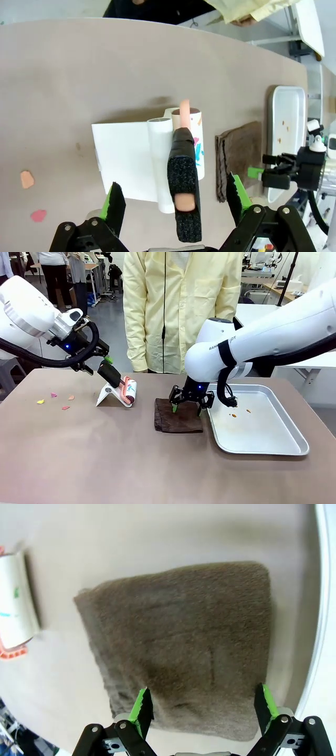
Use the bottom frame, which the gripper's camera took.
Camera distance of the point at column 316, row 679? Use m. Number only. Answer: 0.128
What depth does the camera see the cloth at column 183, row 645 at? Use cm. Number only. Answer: 15.1
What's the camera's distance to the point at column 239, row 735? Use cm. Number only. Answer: 16.9
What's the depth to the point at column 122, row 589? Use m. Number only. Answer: 0.147
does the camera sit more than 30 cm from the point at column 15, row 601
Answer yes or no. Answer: No
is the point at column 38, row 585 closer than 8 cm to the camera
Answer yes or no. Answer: No
